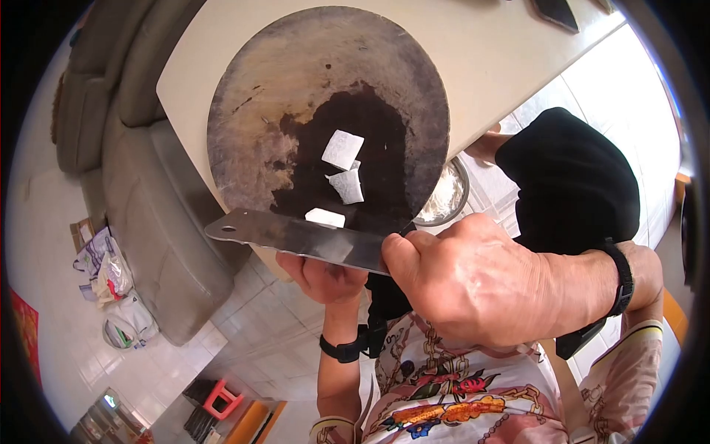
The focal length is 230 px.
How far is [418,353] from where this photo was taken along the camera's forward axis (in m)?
0.299

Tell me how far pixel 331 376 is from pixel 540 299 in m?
0.317

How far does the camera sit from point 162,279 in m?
0.631

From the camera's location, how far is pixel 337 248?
0.244 metres

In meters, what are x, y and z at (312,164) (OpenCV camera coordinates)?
(-0.043, -0.073, 0.230)

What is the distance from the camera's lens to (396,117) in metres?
0.189

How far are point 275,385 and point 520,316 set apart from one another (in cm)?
207.8

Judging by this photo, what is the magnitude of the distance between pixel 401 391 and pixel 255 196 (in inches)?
11.90

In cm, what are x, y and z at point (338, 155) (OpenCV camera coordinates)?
(-1.5, -7.7, 21.2)

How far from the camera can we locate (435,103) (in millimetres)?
174

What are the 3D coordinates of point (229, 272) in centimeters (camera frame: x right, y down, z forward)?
(-43.4, 13.6, 70.7)

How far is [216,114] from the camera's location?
24.1cm

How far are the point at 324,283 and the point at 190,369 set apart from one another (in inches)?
83.93

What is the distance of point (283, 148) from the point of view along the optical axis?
0.233 meters

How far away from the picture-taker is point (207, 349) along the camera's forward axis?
1334 mm

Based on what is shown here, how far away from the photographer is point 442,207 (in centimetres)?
62.6

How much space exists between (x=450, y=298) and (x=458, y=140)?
186mm

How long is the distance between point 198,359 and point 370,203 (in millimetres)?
1988
